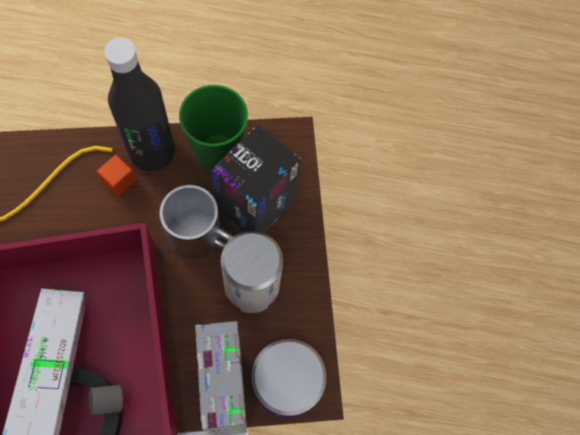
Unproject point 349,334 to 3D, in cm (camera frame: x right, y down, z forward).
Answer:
(12.3, 24.5, 144.6)

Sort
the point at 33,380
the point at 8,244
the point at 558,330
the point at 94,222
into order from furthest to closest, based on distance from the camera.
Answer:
the point at 558,330
the point at 94,222
the point at 8,244
the point at 33,380

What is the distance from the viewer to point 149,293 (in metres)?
0.76

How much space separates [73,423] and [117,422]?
59 millimetres

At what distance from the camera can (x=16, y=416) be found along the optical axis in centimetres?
68.1

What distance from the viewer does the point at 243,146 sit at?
0.77 meters

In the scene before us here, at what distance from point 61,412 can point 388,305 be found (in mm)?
875

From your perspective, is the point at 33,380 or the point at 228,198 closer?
the point at 33,380

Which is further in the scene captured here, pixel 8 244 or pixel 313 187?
pixel 313 187

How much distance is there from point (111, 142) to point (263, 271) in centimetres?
31.0

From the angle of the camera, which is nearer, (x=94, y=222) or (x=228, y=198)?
(x=228, y=198)

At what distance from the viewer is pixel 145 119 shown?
2.512 feet

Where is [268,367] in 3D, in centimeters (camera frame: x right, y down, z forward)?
(-2.4, 17.0, 78.2)

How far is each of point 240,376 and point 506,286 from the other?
39.63 inches

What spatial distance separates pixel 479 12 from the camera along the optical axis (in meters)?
1.74

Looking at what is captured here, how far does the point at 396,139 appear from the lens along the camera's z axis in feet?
5.26

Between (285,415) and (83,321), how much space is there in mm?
263

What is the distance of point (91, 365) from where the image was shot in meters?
0.80

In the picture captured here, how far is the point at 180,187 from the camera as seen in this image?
31.55 inches

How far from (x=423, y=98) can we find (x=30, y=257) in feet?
3.57

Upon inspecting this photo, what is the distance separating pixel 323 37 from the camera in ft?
5.54

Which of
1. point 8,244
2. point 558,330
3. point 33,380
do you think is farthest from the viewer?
point 558,330

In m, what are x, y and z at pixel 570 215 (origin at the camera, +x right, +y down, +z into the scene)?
(0.634, -0.004, 1.562)
